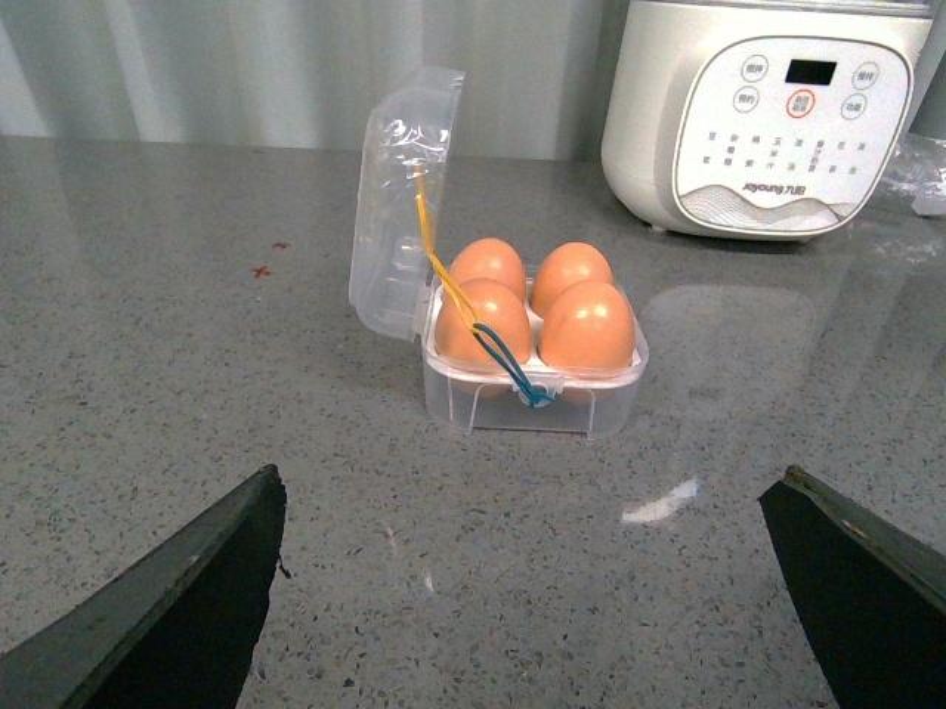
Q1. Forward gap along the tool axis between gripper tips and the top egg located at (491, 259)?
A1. Something like 195 mm.

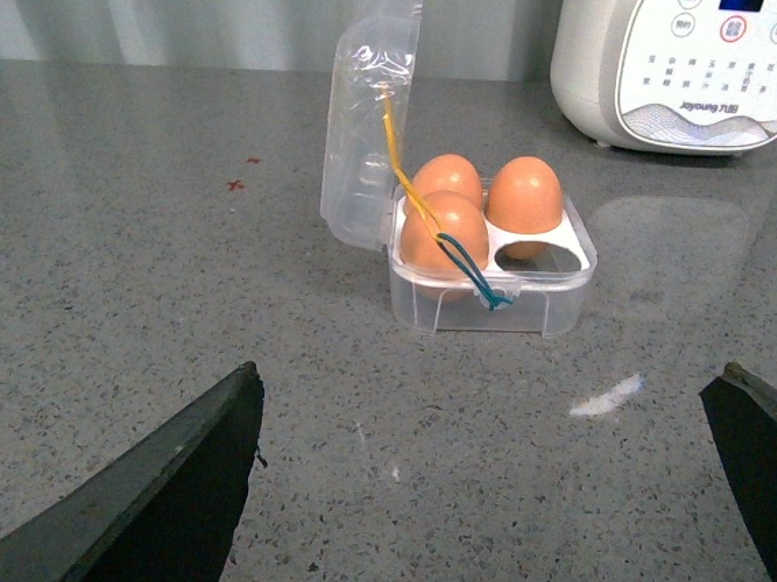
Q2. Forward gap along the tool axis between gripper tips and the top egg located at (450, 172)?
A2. Something like 195 mm.

